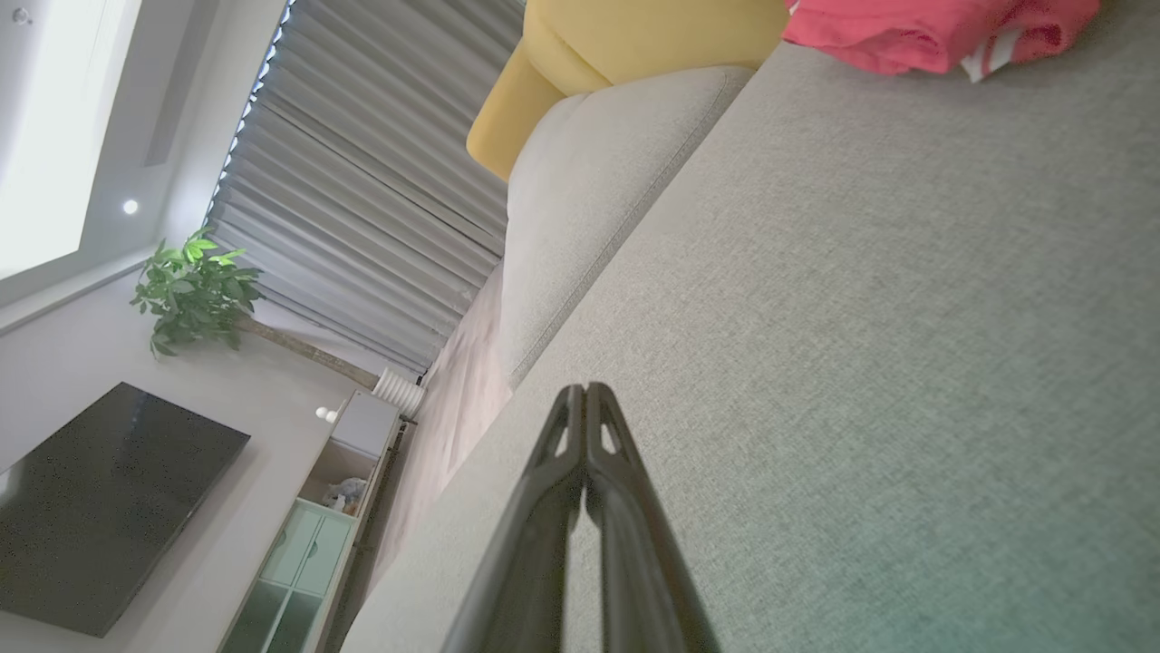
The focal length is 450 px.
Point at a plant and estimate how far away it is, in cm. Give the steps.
Location: (196, 289)
Opposite edges: (189, 237), (201, 342)
Size in pixels = √((201 − 189)² + (342 − 237)²) = 106 px
Real size ≈ 68.7 cm
Distance from the camera = focal length × real size / size in pixels = 450 × 68.7 / 106 = 291.7 cm
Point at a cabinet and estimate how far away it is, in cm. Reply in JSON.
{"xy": [309, 552], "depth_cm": 205.1}
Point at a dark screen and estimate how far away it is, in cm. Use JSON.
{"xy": [100, 509], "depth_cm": 184.4}
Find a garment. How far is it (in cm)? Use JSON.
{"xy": [934, 33], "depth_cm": 15.1}
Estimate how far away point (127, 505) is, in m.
1.926
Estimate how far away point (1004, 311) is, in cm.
12.4
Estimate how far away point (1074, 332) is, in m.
0.109
